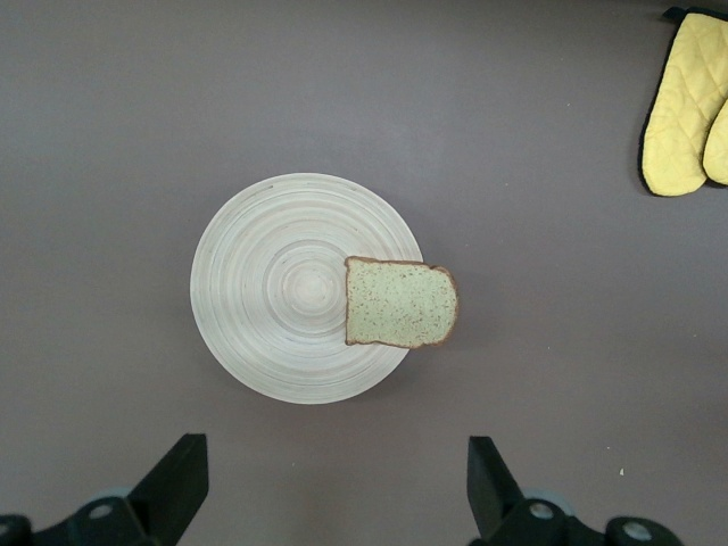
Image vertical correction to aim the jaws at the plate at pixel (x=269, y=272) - up
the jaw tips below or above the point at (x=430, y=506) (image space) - above
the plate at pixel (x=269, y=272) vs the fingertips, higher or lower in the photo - higher
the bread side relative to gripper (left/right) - right
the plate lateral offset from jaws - 5in to the left
